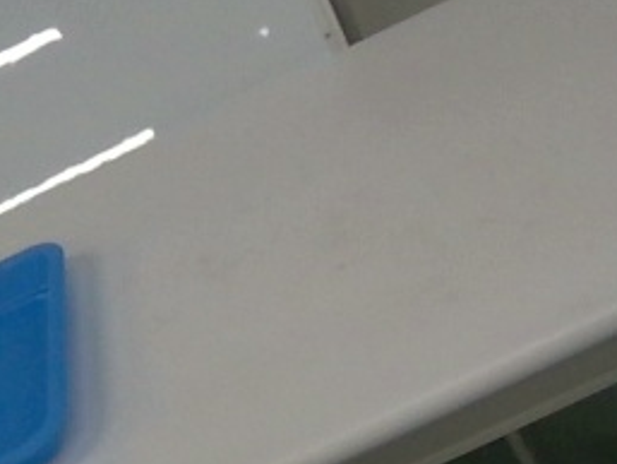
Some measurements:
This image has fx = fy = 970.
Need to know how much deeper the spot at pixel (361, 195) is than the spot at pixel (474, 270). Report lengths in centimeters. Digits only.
12.0
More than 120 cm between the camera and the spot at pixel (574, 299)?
no
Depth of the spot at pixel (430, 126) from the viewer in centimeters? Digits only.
78.5
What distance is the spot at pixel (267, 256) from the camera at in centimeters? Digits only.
73.0
